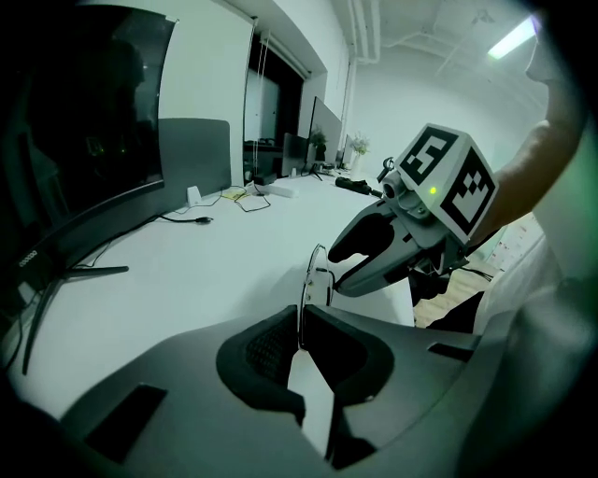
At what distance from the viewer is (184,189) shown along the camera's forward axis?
0.343m

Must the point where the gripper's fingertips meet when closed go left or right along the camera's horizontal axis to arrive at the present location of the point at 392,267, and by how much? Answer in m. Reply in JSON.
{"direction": "right", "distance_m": 0.076}

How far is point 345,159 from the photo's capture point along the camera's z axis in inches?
68.47

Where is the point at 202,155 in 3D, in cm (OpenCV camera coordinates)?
(-30.1, -25.7, 34.7)

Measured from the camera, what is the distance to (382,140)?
1986 mm

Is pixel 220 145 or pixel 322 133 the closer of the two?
pixel 220 145

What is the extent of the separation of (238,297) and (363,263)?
0.166 metres

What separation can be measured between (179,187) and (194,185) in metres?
0.050

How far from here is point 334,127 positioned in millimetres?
916

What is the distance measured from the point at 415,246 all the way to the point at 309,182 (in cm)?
77.2

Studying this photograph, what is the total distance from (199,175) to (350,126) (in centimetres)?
284.0

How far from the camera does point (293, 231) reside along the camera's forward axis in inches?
13.09

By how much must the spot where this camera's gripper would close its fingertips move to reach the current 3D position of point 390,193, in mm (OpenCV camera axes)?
(96, -106, 34)

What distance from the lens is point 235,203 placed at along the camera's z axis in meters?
0.433

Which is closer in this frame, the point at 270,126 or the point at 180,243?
the point at 180,243

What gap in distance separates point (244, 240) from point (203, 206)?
23.5cm

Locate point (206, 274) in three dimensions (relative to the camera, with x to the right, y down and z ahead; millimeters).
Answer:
(-149, 57, 200)

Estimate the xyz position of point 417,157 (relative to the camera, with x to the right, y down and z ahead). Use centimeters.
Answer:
(11.1, -7.7, 10.0)

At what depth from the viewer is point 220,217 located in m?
0.343

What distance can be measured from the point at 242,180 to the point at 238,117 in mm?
378

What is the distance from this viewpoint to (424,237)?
0.319 feet

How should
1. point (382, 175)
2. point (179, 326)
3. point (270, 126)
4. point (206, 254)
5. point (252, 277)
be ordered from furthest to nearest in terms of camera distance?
point (382, 175), point (270, 126), point (206, 254), point (252, 277), point (179, 326)

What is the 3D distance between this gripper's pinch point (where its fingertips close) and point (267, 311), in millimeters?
87

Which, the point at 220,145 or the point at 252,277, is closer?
the point at 252,277

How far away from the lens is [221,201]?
434mm

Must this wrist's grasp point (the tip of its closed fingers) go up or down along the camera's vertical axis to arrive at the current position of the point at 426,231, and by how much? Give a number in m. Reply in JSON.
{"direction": "up", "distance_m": 0.059}

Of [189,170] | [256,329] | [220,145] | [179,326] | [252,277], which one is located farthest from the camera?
[220,145]
